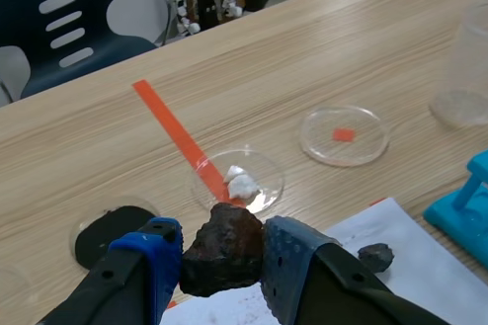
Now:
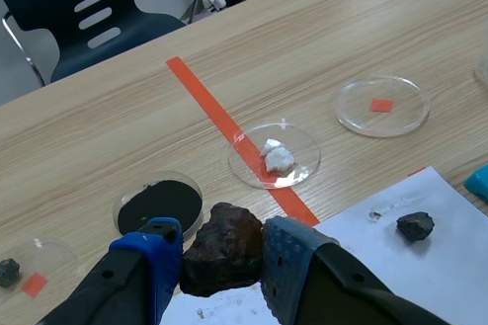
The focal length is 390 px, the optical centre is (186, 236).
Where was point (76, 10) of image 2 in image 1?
[48, 29]
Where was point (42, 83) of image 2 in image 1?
[10, 100]
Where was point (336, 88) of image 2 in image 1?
[300, 116]
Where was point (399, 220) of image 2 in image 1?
[360, 251]
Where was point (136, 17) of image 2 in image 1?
[110, 38]
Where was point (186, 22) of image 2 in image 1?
[159, 45]
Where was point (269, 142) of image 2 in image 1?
[232, 169]
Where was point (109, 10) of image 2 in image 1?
[82, 30]
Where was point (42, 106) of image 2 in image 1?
[3, 125]
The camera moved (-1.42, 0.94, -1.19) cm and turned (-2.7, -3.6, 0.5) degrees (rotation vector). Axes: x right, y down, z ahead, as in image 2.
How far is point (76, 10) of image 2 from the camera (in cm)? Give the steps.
In image 1: (48, 29)
Lens distortion: small
Without the rotation = (48, 29) rotated by (2.7, 3.6, -0.5) degrees = (70, 10)
Disparity in x = 70 − 76 = -6 px, too small to triangulate
Depth by eye ≈ 106.8 cm
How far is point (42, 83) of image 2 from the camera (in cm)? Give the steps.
In image 1: (10, 100)
Lens distortion: small
Without the rotation = (10, 100) rotated by (2.7, 3.6, -0.5) degrees = (35, 84)
Disparity in x = 35 − 42 = -7 px, too small to triangulate
Depth by eye ≈ 99.0 cm
